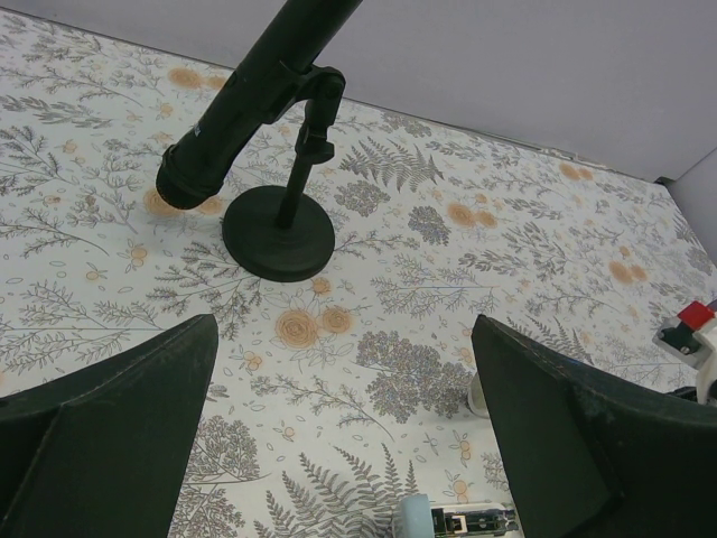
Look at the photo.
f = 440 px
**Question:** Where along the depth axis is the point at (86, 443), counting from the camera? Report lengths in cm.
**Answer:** 7.6

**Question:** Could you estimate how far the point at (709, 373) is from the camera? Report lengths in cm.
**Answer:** 33.1

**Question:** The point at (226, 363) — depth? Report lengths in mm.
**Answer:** 365

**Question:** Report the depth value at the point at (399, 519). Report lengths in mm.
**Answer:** 251

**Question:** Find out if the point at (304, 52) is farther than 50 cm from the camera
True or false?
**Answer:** False.

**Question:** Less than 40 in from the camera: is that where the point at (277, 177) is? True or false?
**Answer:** True.

